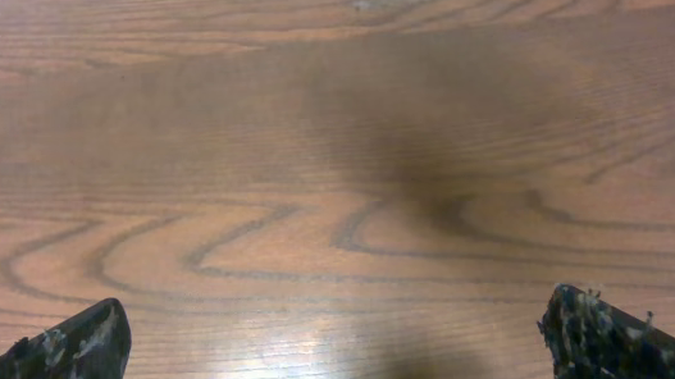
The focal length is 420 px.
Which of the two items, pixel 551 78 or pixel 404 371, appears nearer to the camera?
pixel 404 371

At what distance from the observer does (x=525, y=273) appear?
1.161 ft

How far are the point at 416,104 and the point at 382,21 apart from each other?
4.18 inches

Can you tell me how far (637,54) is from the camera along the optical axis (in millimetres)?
407

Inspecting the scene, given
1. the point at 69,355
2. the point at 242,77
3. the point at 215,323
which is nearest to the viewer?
the point at 69,355

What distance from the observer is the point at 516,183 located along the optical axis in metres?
0.377

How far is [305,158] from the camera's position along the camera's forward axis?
1.317 ft

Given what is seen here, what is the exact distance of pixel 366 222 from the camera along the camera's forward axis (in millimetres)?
378

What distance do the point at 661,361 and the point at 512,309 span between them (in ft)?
1.001

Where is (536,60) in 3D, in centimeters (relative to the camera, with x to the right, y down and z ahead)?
(19.6, -12.8, 41.4)

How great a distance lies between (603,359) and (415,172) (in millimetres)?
315

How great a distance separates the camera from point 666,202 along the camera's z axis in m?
0.362

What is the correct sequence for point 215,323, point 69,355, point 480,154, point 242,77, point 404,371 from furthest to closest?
point 242,77
point 480,154
point 215,323
point 404,371
point 69,355

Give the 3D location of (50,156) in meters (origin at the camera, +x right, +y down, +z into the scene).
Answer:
(-0.302, -0.034, 0.424)

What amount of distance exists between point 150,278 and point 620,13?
1.734 ft

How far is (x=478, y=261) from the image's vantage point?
0.360 meters

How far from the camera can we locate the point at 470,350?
1.113 ft

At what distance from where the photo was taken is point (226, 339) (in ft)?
1.168

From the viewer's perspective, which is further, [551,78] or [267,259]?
[551,78]

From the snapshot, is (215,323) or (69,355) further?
(215,323)

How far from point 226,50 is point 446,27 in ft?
0.775

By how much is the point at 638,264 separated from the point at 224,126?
15.40 inches

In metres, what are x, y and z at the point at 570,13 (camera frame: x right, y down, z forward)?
(0.238, -0.181, 0.427)
